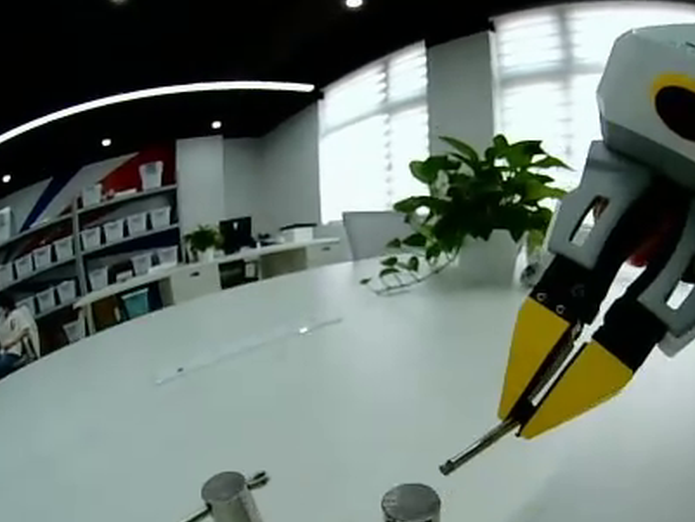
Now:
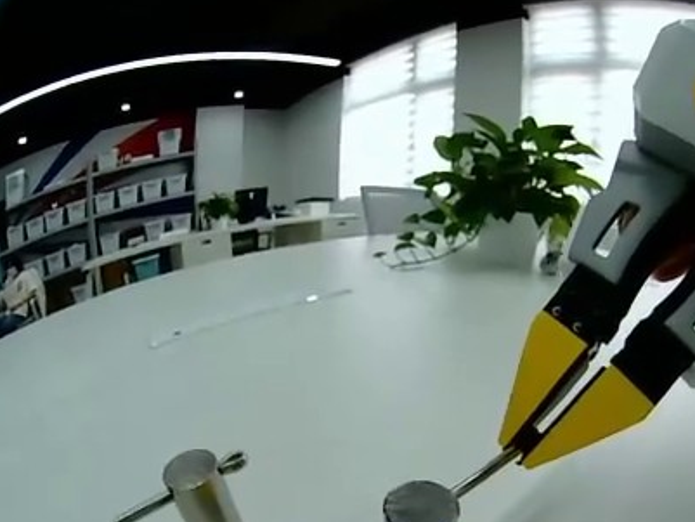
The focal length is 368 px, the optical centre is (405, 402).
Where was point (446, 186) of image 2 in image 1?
[424, 209]
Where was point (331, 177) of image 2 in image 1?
[313, 203]
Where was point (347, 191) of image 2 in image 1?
[329, 216]
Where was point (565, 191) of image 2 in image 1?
[540, 204]
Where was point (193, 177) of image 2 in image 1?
[177, 210]
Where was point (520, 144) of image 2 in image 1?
[493, 162]
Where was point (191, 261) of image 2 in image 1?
[181, 294]
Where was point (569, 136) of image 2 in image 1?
[539, 150]
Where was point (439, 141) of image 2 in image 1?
[414, 165]
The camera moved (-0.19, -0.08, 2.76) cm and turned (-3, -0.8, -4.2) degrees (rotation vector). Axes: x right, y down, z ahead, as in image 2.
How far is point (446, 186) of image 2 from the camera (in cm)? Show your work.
In image 1: (424, 209)
Lens distortion: too large to triangulate
Depth by eye: about 69.0 cm
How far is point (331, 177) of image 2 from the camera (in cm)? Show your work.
In image 1: (313, 203)
Lens distortion: too large to triangulate
Depth by eye: about 384.7 cm
